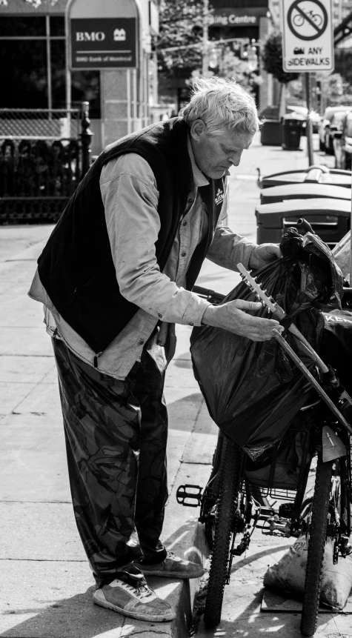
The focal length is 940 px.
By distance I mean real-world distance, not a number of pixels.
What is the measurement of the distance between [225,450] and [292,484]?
10.5 inches

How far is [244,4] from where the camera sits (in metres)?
73.0

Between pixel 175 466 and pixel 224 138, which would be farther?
pixel 175 466

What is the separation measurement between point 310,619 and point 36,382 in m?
3.15

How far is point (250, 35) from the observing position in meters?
75.2

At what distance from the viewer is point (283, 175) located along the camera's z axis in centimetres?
986

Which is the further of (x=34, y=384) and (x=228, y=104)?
(x=34, y=384)

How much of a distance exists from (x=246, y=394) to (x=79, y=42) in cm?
1083

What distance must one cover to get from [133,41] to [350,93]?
61.6 metres

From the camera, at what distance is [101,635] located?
10.1 ft

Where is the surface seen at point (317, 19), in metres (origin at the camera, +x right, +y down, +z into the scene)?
(1.41, -2.98, 9.32)

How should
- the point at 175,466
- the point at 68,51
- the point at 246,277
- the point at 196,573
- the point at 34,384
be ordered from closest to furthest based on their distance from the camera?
the point at 246,277 → the point at 196,573 → the point at 175,466 → the point at 34,384 → the point at 68,51

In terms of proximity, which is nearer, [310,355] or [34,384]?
[310,355]

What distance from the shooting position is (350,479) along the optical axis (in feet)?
11.3

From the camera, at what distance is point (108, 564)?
3.27 meters

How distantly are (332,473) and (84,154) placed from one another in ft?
34.5

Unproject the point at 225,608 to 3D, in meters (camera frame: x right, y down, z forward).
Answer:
(0.19, 1.12, 3.62)

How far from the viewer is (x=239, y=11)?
240 ft

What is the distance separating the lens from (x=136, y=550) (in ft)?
10.8

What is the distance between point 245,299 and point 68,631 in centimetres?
126

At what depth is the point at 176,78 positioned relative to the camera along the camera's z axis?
172 feet

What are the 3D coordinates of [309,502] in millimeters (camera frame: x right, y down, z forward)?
(517, 713, 3631)

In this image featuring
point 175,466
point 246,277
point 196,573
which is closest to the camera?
point 246,277
